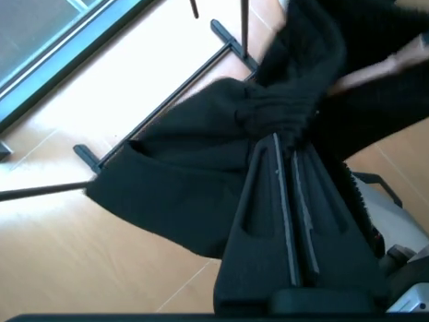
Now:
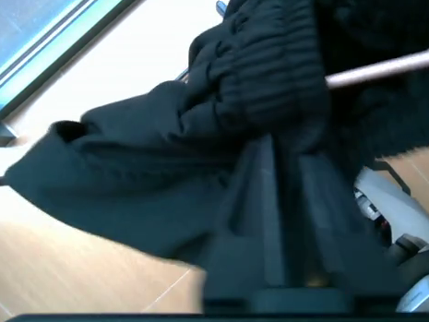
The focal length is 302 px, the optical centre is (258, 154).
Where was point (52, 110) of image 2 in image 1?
[48, 126]
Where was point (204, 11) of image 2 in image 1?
[199, 30]
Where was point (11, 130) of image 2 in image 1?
[6, 146]
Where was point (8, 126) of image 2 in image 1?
[3, 142]
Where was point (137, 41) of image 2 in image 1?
[134, 58]
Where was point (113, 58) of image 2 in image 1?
[110, 75]
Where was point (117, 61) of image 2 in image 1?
[114, 78]
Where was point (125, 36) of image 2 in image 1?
[121, 54]
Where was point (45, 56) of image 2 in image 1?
[43, 73]
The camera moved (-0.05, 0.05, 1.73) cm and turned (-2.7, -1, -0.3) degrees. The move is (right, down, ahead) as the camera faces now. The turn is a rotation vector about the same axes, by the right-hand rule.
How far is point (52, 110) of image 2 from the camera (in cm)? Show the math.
In image 1: (48, 126)
Lens distortion: small
With the camera's turn undone = (48, 126) rotated by (2.7, 1, 0.3) degrees = (55, 111)
Disparity in x = 55 - 52 = 3 px, too small to triangulate
Depth ≈ 119.6 cm
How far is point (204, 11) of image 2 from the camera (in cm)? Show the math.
In image 1: (199, 30)
Lens distortion: small
With the camera's turn undone = (199, 30) rotated by (2.7, 1, 0.3) degrees = (204, 13)
Disparity in y = 13 - 11 = 2 px, too small to triangulate
Depth ≈ 120.5 cm
